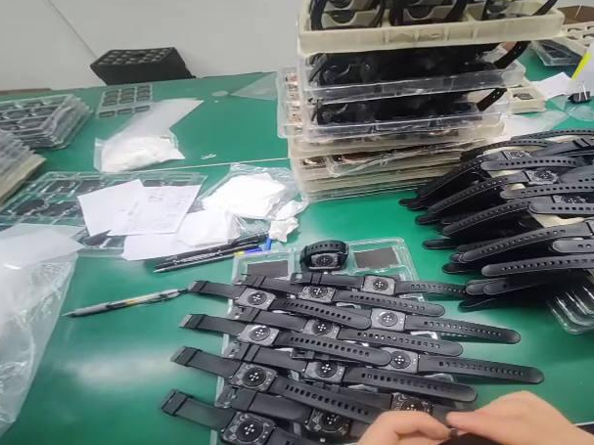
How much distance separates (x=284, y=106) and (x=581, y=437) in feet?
1.76

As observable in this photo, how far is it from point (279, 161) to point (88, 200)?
324mm

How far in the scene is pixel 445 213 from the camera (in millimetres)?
442

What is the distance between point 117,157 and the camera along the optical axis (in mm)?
702

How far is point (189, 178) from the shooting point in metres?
0.62

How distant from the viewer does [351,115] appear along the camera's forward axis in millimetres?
392

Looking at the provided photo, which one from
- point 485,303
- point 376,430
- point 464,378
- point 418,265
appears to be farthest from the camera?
point 418,265

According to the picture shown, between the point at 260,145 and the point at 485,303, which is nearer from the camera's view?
the point at 485,303

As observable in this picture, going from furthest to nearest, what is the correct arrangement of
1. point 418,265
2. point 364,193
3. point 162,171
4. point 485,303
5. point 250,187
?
1. point 162,171
2. point 250,187
3. point 364,193
4. point 418,265
5. point 485,303

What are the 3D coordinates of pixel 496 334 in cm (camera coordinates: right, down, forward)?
(21.0, 15.5, 27.8)

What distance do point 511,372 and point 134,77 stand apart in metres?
2.27

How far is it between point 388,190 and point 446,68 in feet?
0.68

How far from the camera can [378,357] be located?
0.28 metres

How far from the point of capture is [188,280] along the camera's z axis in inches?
17.39

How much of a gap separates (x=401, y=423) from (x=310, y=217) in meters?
0.38

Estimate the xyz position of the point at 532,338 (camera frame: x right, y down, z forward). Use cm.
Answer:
(25.8, 16.7, 27.9)

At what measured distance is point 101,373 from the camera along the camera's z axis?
1.200 feet

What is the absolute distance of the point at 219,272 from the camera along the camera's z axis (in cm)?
43.1

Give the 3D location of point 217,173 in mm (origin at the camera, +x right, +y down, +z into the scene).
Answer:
(-135, -111, 626)

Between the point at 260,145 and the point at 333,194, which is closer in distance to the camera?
the point at 333,194

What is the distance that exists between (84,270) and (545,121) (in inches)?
35.75

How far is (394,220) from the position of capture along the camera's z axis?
1.500 ft

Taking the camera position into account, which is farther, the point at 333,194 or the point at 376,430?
the point at 333,194
